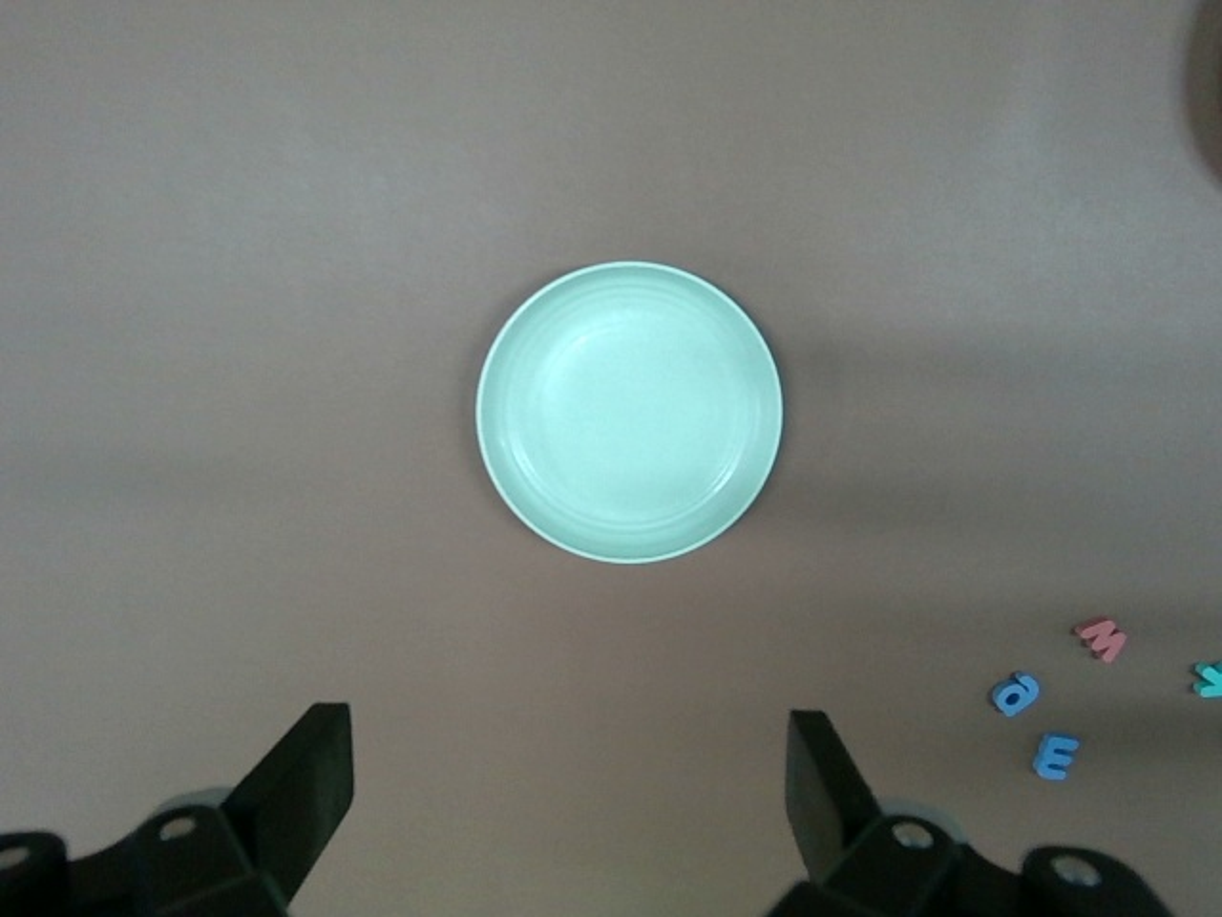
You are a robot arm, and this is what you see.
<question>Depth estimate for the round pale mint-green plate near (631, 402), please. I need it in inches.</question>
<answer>19.8</answer>
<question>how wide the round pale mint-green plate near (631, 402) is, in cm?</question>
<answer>19.9</answer>
